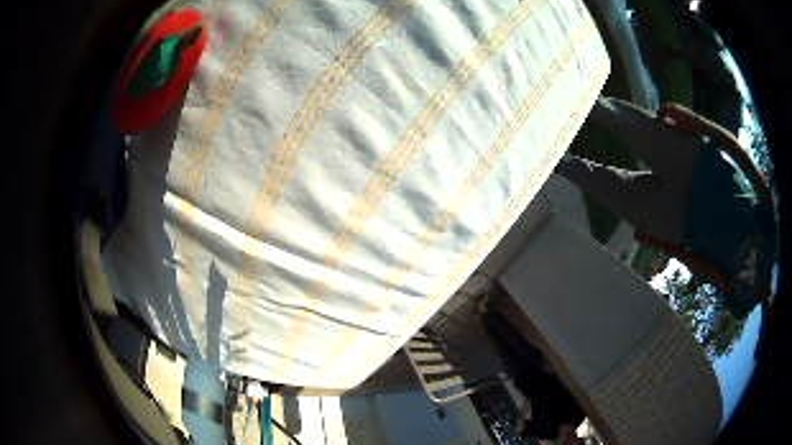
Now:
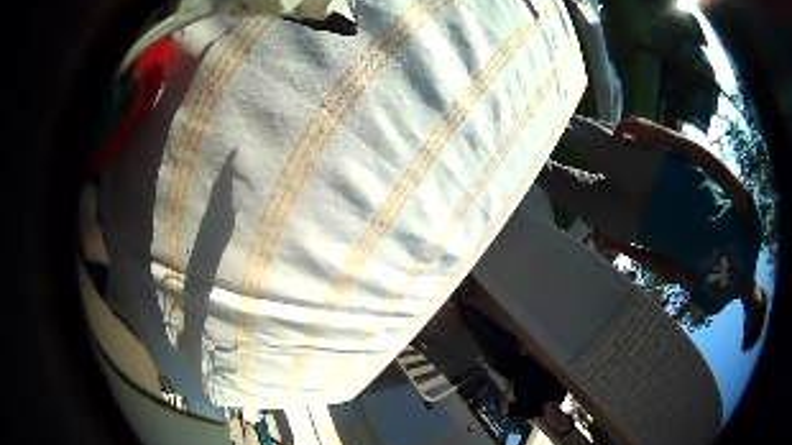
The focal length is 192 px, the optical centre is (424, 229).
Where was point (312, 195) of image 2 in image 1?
[321, 137]
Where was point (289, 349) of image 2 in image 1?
[288, 307]
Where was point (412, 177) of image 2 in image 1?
[419, 129]
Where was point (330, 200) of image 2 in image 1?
[337, 144]
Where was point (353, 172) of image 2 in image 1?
[360, 118]
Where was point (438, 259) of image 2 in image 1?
[450, 229]
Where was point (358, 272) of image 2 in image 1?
[362, 227]
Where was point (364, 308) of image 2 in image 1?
[366, 272]
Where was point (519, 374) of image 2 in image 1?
[542, 395]
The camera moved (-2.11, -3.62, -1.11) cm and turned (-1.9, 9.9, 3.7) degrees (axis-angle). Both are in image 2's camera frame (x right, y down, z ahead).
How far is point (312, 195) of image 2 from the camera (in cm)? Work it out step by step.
Same point in image 1: (321, 137)
Lens distortion: too large to triangulate
Depth ≈ 10.0 cm
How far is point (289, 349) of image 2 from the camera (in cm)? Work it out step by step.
Same point in image 1: (288, 307)
Lens distortion: too large to triangulate
Depth ≈ 14.6 cm
